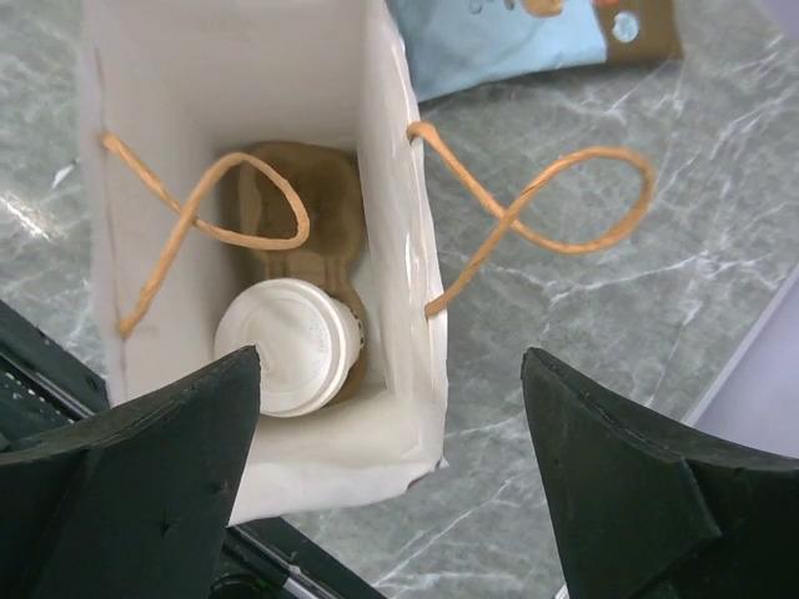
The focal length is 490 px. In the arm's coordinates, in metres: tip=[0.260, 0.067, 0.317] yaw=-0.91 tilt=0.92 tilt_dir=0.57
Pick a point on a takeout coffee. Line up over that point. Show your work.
Takeout coffee: at (290, 346)
Spot straight below the gripper: (368, 331)
Offset right in the image ≈ -0.053 m
Offset up in the image ≈ -0.006 m
Image right, in the arm's axes = (cos(yaw), sin(yaw)) = (cos(-0.91), sin(-0.91)) = (0.614, -0.790)
Image up, in the arm's axes = (-sin(yaw), cos(yaw)) = (0.790, 0.614)
Move = offset right × image right + offset up × image up = -0.053 × (0.614, -0.790) + (-0.006) × (0.790, 0.614) = (-0.037, 0.038) m
Target = tip + move = (0.260, 0.067) + (-0.037, 0.038) = (0.223, 0.105) m
Length of the move = √((-0.037)² + 0.038²) = 0.053 m
Lined up before the move (within 0.02 m)? 0.053 ≥ 0.02, so no
